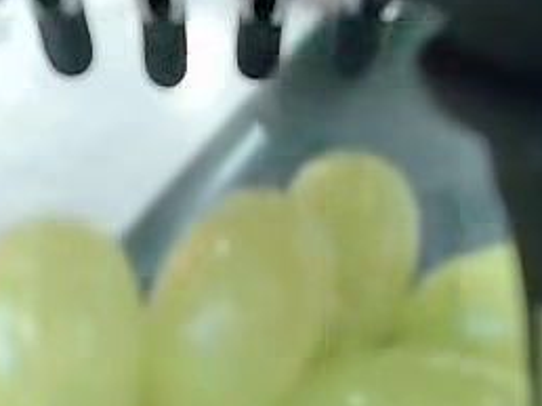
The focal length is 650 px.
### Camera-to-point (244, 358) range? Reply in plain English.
Somewhere near 0.090 meters.

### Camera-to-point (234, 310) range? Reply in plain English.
Somewhere near 0.091 meters.

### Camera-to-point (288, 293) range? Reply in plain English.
Somewhere near 0.094 meters.

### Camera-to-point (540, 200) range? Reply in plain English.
Somewhere near 0.060 meters.

